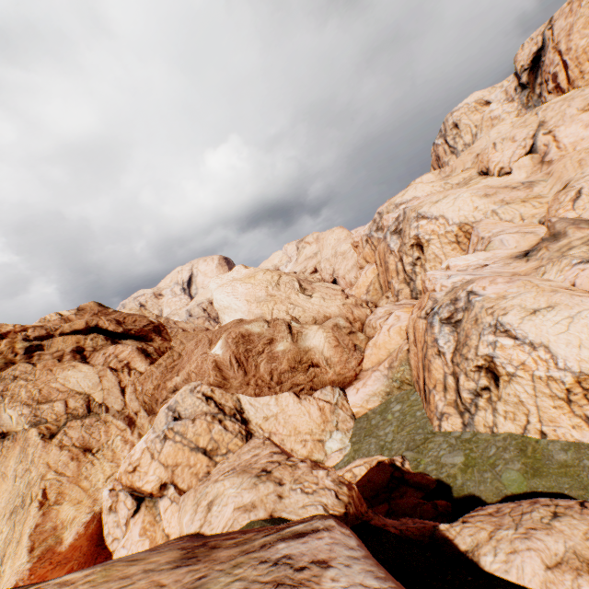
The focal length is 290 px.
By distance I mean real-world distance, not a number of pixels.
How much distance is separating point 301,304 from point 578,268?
27.0m

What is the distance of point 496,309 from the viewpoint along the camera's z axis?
55.2ft

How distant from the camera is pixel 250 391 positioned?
2911 centimetres

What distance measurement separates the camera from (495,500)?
13.3 m

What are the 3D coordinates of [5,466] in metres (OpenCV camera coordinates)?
(-24.40, 14.47, 24.83)

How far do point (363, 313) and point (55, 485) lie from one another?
35944 mm

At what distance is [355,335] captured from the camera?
3575 cm

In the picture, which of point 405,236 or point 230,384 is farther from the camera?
point 405,236

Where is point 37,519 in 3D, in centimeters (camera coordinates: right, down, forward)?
(-1950, 1706, 2233)

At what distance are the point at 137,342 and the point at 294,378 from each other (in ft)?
83.6

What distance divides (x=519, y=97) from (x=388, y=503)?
340ft

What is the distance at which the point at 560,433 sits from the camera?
14352mm

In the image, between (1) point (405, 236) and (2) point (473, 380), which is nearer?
(2) point (473, 380)

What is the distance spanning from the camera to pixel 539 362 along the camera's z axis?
48.4 feet

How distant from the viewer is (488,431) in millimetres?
17266

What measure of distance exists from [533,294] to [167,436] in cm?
2807

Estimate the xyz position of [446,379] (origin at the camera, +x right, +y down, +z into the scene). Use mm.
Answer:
(10085, 5637, 19500)

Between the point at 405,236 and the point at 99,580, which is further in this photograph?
the point at 405,236

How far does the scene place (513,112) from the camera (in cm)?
7700

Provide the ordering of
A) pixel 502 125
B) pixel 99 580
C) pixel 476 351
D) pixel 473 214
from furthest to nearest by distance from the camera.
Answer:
pixel 502 125 > pixel 473 214 > pixel 476 351 > pixel 99 580

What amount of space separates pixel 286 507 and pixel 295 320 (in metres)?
30.3

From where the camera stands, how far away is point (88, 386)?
3120 centimetres

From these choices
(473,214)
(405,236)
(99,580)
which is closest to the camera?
(99,580)
